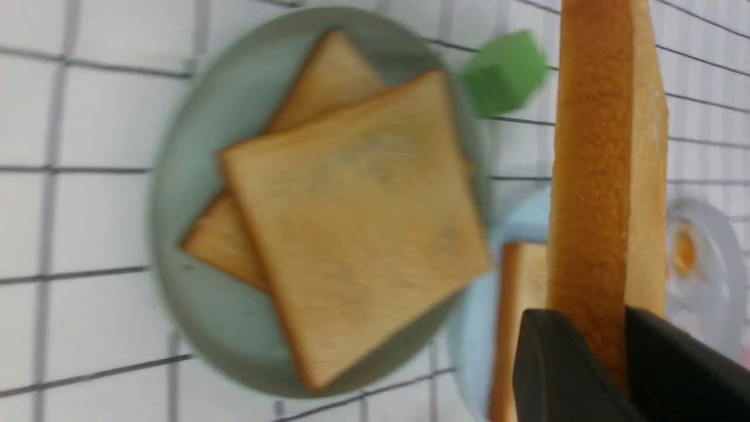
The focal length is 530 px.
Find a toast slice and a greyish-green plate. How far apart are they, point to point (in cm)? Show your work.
Toast slice: pixel (350, 186), depth ≈ 23.5 cm
Greyish-green plate: pixel (220, 309), depth ≈ 23.5 cm
Difference across the image ≈ 7.9 cm
Depth difference = 23.5 − 23.5 = 0.0 cm
Total distance = √(difference across the image² + depth difference²) = √(7.9² + 0.0²) = 7.9 cm
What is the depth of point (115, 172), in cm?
21.1
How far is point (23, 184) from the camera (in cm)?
19.4
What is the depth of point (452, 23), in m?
0.307
